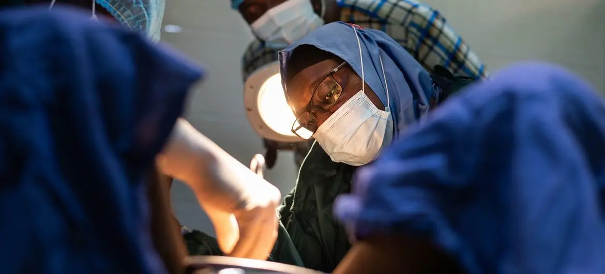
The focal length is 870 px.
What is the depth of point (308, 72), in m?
1.306
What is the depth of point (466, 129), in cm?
71.1
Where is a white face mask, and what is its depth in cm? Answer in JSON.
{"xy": [356, 127], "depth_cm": 124.9}
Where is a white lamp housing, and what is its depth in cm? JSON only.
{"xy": [269, 105], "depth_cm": 139.1}
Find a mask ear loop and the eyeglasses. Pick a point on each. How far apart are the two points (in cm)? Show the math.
Mask ear loop: at (362, 60), depth ≈ 128.1 cm
Eyeglasses: at (318, 103), depth ≈ 129.2 cm
Gap in the image plane ≈ 9.0 cm
Depth gap = 129.2 - 128.1 = 1.1 cm
Total distance = √(gap in the image plane² + depth gap²) = √(9.0² + 1.1²) = 9.1 cm
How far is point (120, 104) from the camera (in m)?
0.703
